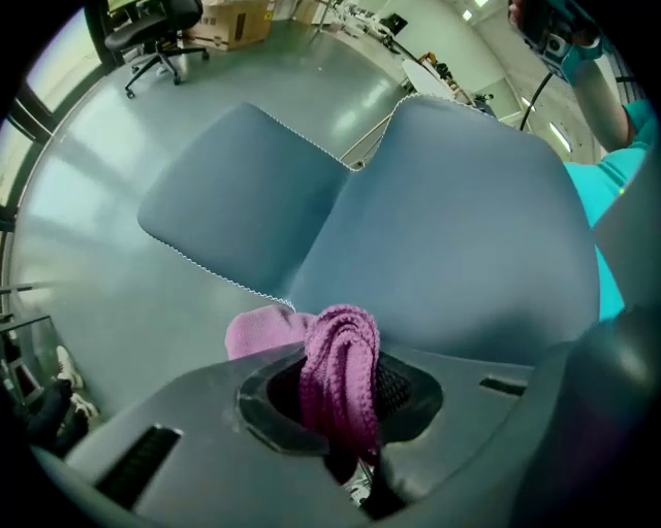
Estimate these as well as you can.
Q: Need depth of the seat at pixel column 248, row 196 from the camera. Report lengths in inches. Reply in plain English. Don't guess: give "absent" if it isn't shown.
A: Its depth is about 11.0 inches.
